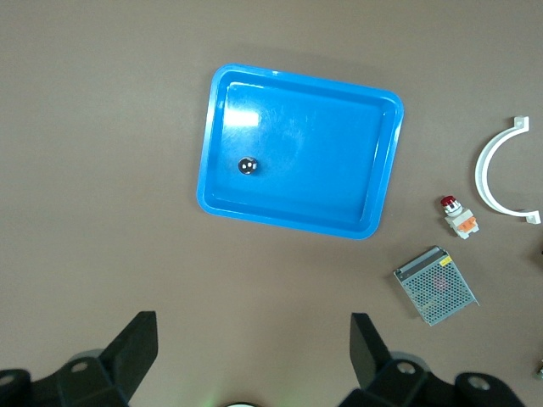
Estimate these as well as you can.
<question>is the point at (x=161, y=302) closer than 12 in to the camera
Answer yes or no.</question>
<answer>no</answer>
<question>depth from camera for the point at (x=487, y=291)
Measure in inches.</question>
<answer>roughly 25.4 in</answer>
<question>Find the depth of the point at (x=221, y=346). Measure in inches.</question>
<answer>roughly 26.4 in</answer>
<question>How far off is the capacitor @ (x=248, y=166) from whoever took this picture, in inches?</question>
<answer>roughly 22.1 in</answer>
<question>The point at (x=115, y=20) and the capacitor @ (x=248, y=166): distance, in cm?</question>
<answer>roughly 34.5 cm</answer>
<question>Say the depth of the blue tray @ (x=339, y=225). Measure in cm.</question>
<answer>roughly 61.0 cm</answer>
